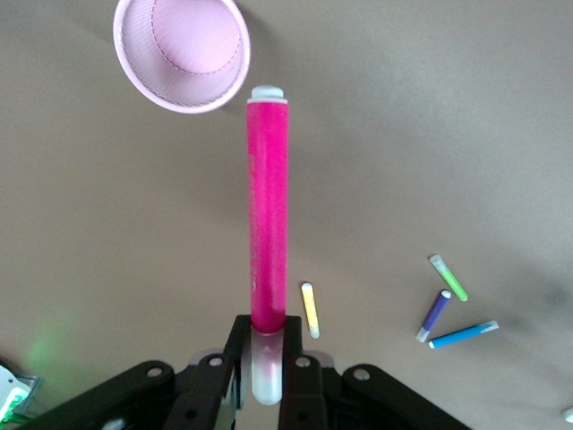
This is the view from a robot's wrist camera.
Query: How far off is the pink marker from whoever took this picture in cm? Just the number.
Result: 11.8
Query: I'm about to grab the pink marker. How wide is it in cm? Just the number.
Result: 1.4
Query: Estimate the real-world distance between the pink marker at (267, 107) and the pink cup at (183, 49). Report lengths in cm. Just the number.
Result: 24.6
